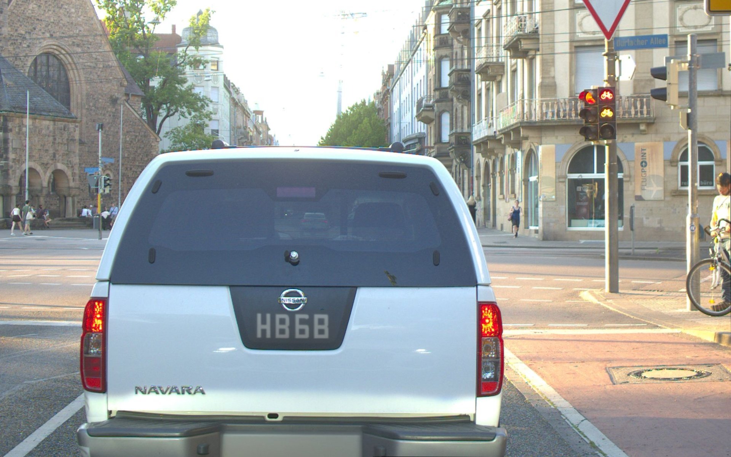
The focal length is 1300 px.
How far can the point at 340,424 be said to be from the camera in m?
5.32

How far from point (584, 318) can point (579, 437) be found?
801 cm

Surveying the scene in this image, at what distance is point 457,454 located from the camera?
516 cm

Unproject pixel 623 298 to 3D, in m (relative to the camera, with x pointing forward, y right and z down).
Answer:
(19.34, 3.86, 1.10)

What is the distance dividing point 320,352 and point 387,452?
0.48m

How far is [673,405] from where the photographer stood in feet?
31.6

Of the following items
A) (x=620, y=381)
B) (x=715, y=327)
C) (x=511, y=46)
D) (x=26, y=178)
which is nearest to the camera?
(x=620, y=381)

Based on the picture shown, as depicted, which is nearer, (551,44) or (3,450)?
(3,450)

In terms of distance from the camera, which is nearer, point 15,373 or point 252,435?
point 252,435

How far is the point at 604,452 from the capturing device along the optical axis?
26.6 ft

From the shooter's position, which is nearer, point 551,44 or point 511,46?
point 551,44

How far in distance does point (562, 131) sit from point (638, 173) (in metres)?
3.41

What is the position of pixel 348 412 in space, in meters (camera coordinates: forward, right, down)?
(5.21, -0.06, 0.75)

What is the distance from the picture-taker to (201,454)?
5230 mm

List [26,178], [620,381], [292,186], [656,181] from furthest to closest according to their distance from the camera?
[26,178] > [656,181] > [620,381] > [292,186]

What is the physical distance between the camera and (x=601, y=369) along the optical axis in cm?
1152

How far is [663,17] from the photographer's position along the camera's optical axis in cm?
4998

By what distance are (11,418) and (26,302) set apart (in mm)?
10470

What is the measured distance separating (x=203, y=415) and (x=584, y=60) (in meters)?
47.6

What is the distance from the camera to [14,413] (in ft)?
29.8

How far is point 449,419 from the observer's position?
5254mm

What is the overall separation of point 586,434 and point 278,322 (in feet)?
13.5

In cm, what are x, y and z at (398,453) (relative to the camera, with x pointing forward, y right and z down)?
(522, 14, 91)
